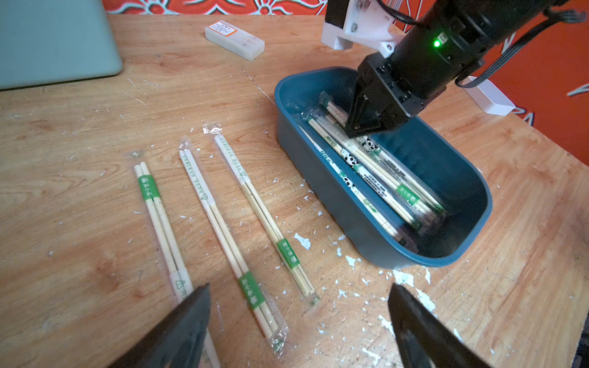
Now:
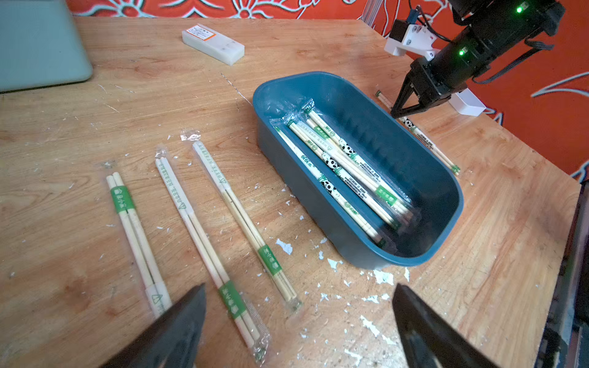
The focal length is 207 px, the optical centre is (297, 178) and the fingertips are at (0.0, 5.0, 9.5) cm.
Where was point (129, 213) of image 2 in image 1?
[154, 201]
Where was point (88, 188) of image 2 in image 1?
[118, 176]
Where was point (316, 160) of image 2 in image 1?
[335, 156]
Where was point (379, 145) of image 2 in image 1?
[400, 143]
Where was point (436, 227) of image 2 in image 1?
[462, 228]
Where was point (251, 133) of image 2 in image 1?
[270, 128]
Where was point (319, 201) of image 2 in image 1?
[339, 197]
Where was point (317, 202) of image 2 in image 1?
[336, 198]
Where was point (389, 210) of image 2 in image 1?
[410, 209]
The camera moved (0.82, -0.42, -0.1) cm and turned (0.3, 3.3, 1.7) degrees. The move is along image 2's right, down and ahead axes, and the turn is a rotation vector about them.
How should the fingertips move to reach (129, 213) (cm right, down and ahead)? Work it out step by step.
Match in image 1: (154, 201)
Lens distortion: small
With the camera's turn undone = (154, 201) rotated by (-0.3, -3.3, -1.7) degrees = (136, 208)
Shift in x = 136 - 129 = 7 px, too small to triangulate
Estimated depth: about 19.0 cm
Right of the camera: about -15.5 cm
Down from the camera: about 3.0 cm
Offset = (right, down, depth) - fingertips = (-15.5, 3.0, 19.0) - (0.0, 5.0, 9.5) = (-15.5, -2.0, 9.5) cm
Between the fingers? no
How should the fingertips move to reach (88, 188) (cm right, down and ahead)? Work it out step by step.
Match in image 1: (118, 176)
Lens distortion: small
With the camera's turn undone = (118, 176) rotated by (-0.3, -3.3, -1.7) degrees = (96, 183)
Shift in x = 96 - 88 = 8 px, too small to triangulate
Estimated depth: about 19.7 cm
Right of the camera = (x - centre x) * depth / focal length = (88 - 297) * 19.7 / 207 = -19.9 cm
Down from the camera = (y - centre y) * depth / focal length = (188 - 178) * 19.7 / 207 = 1.0 cm
Offset = (right, down, depth) - fingertips = (-19.9, 1.0, 19.7) - (0.0, 5.0, 9.5) = (-19.9, -4.0, 10.2) cm
Between the fingers? no
